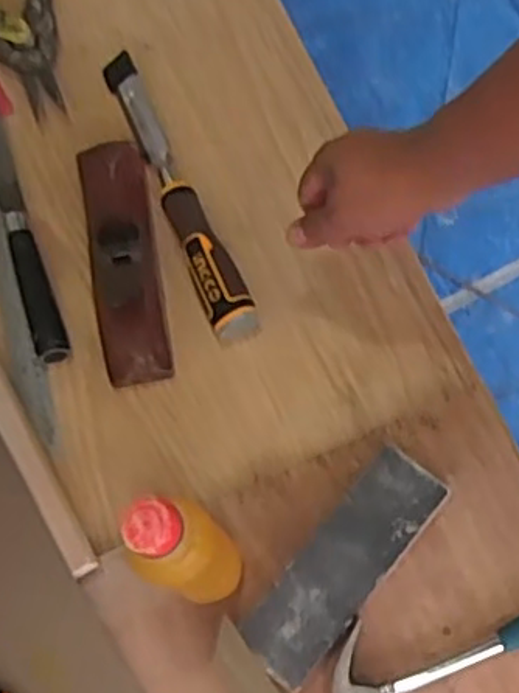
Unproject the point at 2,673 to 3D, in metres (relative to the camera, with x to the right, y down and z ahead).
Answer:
(-0.168, 0.219, 0.595)

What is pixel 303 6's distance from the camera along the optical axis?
60.20 inches

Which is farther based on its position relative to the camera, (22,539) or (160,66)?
(160,66)

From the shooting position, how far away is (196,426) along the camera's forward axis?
67.1cm

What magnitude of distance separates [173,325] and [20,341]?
115 millimetres

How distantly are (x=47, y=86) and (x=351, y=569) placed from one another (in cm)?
47.3

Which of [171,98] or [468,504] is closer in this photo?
[468,504]

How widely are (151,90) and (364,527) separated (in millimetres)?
412

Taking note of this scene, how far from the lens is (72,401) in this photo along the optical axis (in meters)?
0.680

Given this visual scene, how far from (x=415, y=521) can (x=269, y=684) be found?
147mm

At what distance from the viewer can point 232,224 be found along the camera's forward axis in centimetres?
72.5

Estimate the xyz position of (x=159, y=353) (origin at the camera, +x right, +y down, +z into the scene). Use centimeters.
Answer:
(-7.3, 0.7, 67.8)

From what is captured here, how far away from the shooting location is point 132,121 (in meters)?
0.754

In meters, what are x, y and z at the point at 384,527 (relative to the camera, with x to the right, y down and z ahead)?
(0.089, 0.128, 0.599)

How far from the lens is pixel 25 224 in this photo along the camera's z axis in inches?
28.69

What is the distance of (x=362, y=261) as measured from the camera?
700 mm

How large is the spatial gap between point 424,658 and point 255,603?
0.406 feet

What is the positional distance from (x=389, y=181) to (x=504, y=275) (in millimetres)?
867

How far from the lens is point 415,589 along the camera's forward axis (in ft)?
1.985

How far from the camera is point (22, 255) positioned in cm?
70.6
